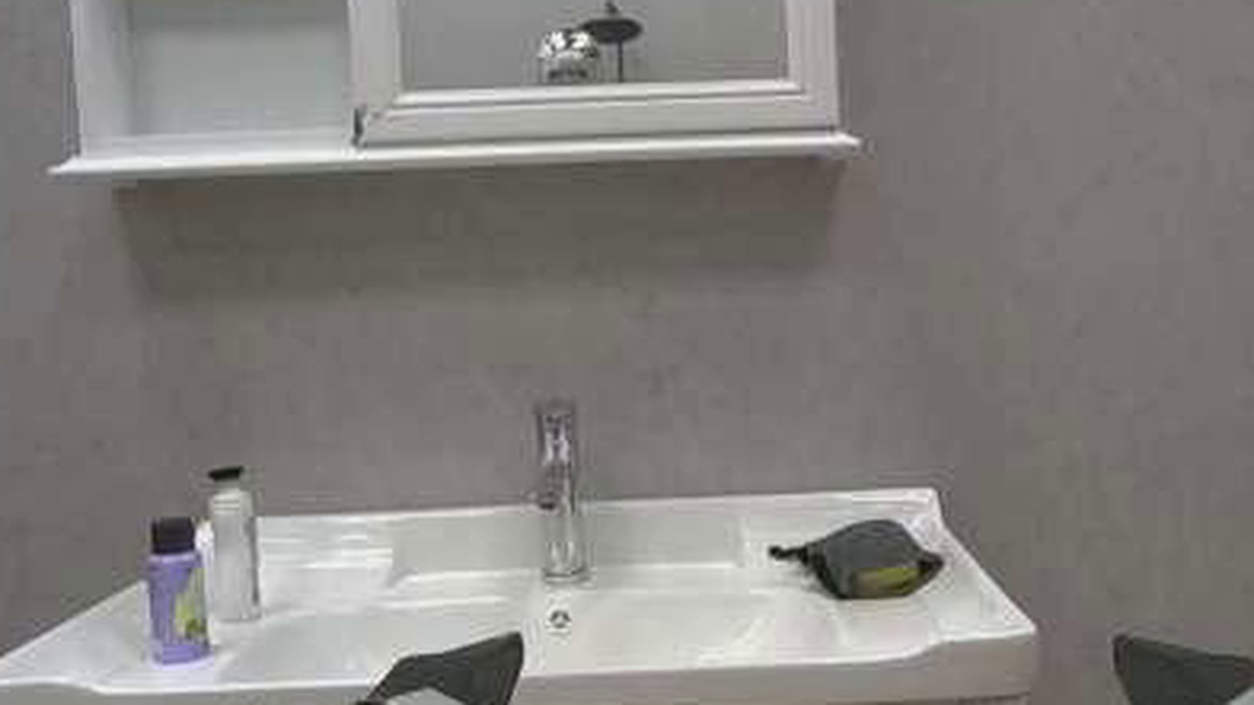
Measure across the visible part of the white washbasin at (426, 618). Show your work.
Actual span: about 78.6 cm
Opposite edges: (42, 637), (999, 592)
Span in the image = sqrt((999 - 42)^2 + (637 - 592)^2) = 958 px
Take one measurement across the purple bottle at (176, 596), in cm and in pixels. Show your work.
Actual span: about 12.3 cm
Opposite edges: (173, 517), (180, 661)
Span in the image = sqrt((180 - 173)^2 + (661 - 517)^2) = 144 px
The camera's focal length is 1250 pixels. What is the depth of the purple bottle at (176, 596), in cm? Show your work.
Distance from the camera = focal length * actual span / span in the image = 1250 * 12.3 / 144 = 106.8 cm
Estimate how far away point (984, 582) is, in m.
1.086
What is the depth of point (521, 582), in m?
1.313
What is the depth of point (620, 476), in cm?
137.8
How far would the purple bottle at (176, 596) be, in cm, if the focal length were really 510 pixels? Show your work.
Distance from the camera = focal length * actual span / span in the image = 510 * 12.3 / 144 = 43.6 cm
